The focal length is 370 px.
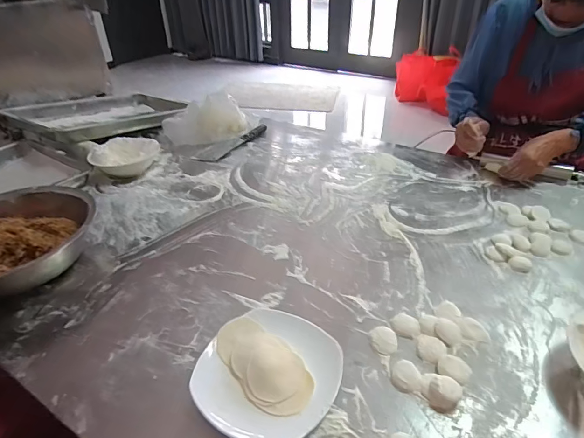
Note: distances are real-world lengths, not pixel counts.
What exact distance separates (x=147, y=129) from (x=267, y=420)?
101.8cm

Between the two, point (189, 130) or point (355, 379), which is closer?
point (355, 379)

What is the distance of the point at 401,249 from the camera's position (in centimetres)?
70.1

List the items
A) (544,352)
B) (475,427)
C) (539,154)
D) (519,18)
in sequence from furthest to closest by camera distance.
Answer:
(519,18) → (539,154) → (544,352) → (475,427)

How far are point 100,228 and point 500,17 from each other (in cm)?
109.9

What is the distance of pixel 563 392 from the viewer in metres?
0.465

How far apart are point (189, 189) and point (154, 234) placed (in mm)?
182

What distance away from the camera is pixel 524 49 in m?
0.947

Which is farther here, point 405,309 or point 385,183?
point 385,183

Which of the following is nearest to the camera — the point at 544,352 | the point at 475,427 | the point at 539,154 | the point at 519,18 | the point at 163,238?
the point at 475,427

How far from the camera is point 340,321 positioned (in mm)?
564

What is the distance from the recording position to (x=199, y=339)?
0.549 m

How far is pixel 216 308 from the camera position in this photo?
591mm

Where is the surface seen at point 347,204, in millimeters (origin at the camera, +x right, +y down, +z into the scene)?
(123, -33, 831)

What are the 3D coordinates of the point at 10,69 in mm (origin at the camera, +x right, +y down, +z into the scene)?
(-811, -429, 1092)

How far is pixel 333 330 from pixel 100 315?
0.362 metres

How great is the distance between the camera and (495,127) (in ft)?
3.385

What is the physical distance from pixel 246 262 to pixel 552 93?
86.9 cm

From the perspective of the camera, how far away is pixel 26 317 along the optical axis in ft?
1.923

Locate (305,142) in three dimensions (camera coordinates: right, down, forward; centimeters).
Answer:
(4.1, -22.9, 112.1)

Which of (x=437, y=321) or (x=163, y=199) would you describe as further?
(x=163, y=199)

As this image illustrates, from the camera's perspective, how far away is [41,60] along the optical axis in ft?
3.787
